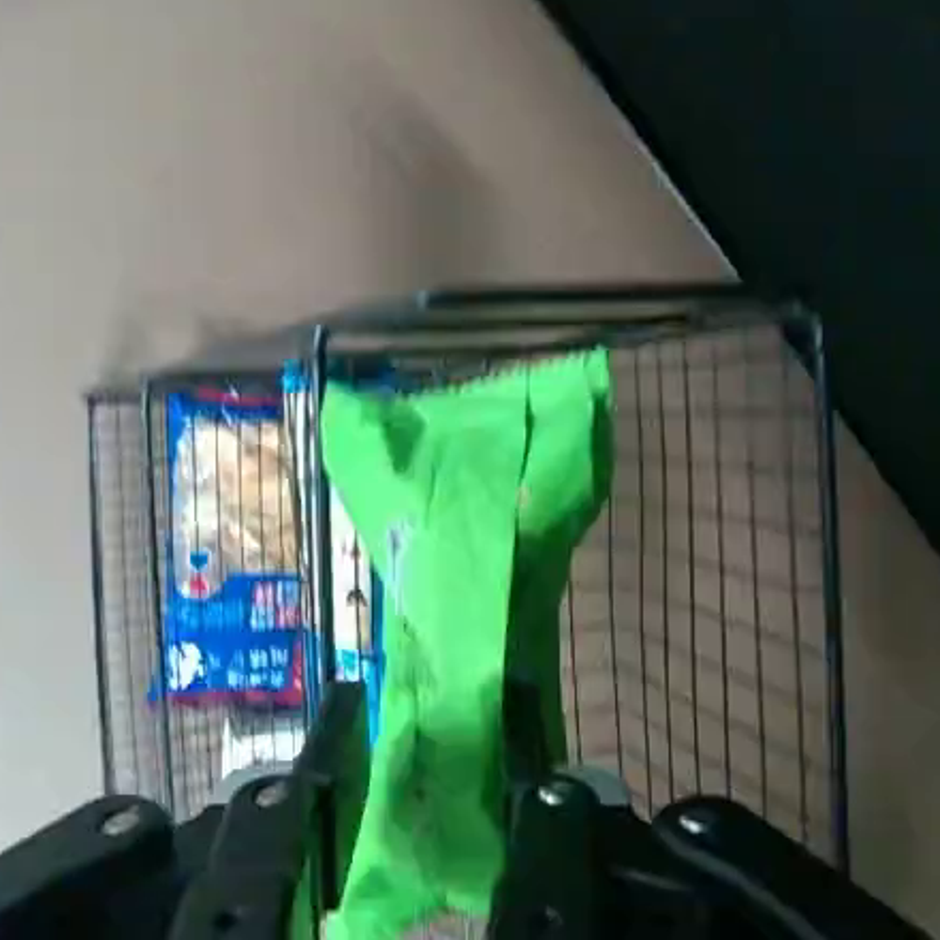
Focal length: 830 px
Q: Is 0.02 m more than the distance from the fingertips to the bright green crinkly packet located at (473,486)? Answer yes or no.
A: No
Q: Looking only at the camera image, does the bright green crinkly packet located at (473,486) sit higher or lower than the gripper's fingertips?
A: Higher
